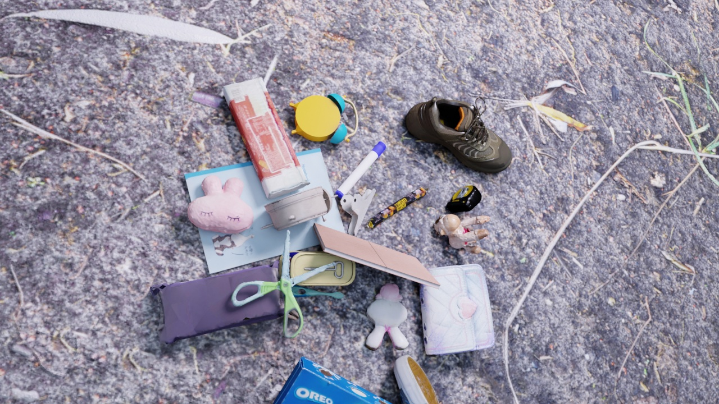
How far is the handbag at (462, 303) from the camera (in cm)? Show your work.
Endpoints: (457, 265), (457, 352)
Actual size: about 16.2 cm
Apparent size = 352 - 265 = 87 px
Focal length: about 520 px
Distance = focal length * actual size / apparent size = 520 * 16.2 / 87 = 96.8 cm
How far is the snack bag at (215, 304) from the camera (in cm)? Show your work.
Endpoints: (162, 315), (279, 292)
Actual size: about 19.2 cm
Apparent size = sqrt((279 - 162)^2 + (315 - 292)^2) = 119 px
Distance = focal length * actual size / apparent size = 520 * 19.2 / 119 = 83.9 cm
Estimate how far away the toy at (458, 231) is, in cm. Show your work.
Endpoints: (435, 231), (488, 231)
Actual size: about 10.3 cm
Apparent size = 488 - 435 = 53 px
Distance = focal length * actual size / apparent size = 520 * 10.3 / 53 = 101.1 cm
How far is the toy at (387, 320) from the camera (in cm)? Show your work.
Endpoints: (394, 283), (395, 348)
Actual size: about 11.7 cm
Apparent size = sqrt((395 - 394)^2 + (348 - 283)^2) = 65 px
Distance = focal length * actual size / apparent size = 520 * 11.7 / 65 = 93.6 cm
